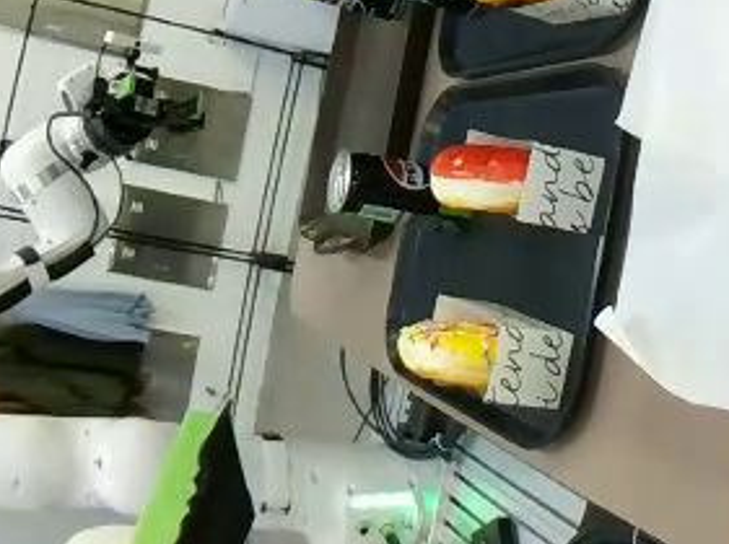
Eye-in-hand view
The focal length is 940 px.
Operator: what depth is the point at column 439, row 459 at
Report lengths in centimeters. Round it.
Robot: The point at column 439, row 459 sits about 107 centimeters away.
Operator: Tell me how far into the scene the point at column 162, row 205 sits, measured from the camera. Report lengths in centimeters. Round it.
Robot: Around 398 centimeters.
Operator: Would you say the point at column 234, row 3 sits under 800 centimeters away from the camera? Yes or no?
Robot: yes
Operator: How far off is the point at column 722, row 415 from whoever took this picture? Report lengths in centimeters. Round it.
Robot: The point at column 722, row 415 sits about 46 centimeters away.
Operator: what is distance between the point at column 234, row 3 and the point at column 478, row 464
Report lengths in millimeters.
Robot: 3292 millimeters
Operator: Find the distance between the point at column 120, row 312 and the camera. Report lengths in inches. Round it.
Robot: 155 inches.
